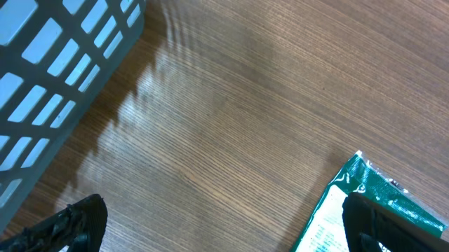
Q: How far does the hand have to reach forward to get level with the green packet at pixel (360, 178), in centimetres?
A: 12.8 centimetres.
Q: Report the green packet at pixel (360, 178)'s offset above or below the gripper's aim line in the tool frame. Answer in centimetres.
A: Down: 8.8 centimetres.
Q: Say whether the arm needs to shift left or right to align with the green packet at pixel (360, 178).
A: Right.
